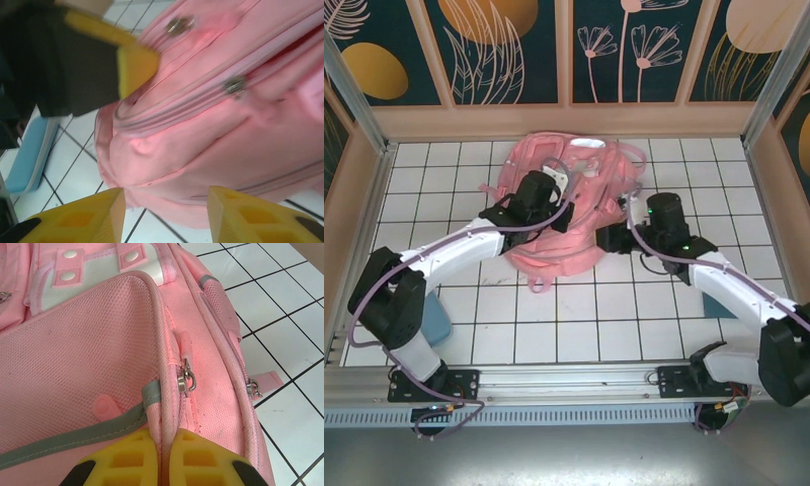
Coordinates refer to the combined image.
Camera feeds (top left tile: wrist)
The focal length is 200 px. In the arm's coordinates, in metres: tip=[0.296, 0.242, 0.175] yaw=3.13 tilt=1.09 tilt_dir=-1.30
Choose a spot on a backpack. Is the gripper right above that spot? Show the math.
Backpack: at (212, 126)
Spot straight below the gripper: (237, 225)
Error right in the image ≈ 0.026 m, after correcting for the viewing angle (in raw pixels, the point is left of the landing spot)
Error up in the image ≈ 0.034 m
Image right, in the arm's axes = (cos(yaw), sin(yaw)) = (cos(3.13), sin(3.13)) = (-1.000, 0.012)
Image up, in the arm's axes = (-sin(yaw), cos(yaw)) = (-0.012, -1.000)
Move = error right × image right + error up × image up = 0.026 × (-1.000, 0.012) + 0.034 × (-0.012, -1.000) = (-0.026, -0.034) m
Target = tip + move = (0.296, 0.242) + (-0.026, -0.034) = (0.270, 0.208) m
Distance to move = √((-0.026)² + (-0.034)²) = 0.043 m
Lined up (within 0.02 m)? 0.043 ≥ 0.02, so no
